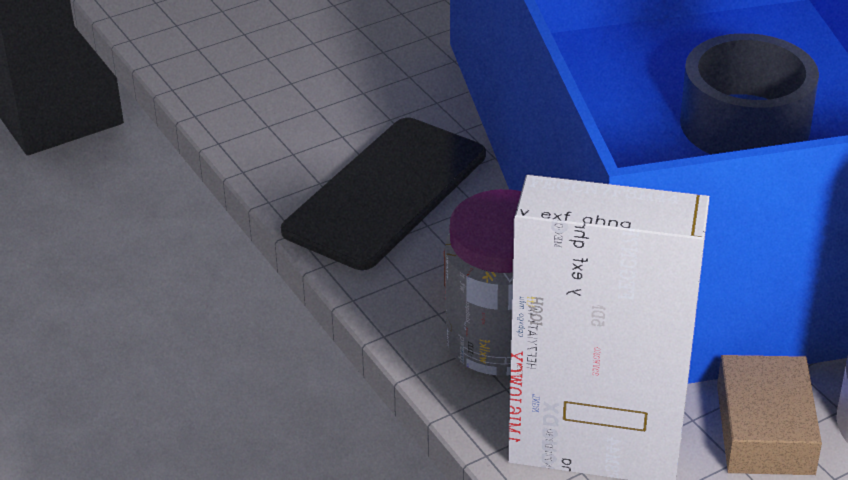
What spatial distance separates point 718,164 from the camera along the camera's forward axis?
94.9 cm

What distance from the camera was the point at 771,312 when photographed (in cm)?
103.2

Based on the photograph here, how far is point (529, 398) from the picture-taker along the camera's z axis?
97.0cm

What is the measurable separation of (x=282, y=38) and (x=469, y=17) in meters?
0.177

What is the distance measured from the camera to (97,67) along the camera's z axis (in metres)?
2.397

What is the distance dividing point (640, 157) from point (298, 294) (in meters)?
0.265

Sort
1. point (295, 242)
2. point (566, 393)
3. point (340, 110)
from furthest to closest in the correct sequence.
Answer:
point (340, 110)
point (295, 242)
point (566, 393)

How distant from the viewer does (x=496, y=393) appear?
1052 millimetres

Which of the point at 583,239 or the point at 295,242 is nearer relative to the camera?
the point at 583,239

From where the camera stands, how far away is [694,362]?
104.5cm

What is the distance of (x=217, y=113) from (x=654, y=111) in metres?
0.323

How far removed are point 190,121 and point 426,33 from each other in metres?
0.209

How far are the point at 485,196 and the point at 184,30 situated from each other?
0.424 m

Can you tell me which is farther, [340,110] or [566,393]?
[340,110]

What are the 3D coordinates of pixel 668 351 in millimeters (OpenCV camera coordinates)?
(131, 60, 926)

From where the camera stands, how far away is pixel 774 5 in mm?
1380

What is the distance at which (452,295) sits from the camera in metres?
1.039

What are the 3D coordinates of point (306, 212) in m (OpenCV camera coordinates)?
(-0.080, -0.019, 1.177)

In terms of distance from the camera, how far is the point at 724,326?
1031mm

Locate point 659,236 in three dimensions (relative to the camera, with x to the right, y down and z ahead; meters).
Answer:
(0.120, -0.002, 0.878)

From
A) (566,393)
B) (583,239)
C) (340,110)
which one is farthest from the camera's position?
(340,110)

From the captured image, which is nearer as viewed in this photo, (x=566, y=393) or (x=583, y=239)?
(x=583, y=239)

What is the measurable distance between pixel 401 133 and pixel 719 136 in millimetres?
226
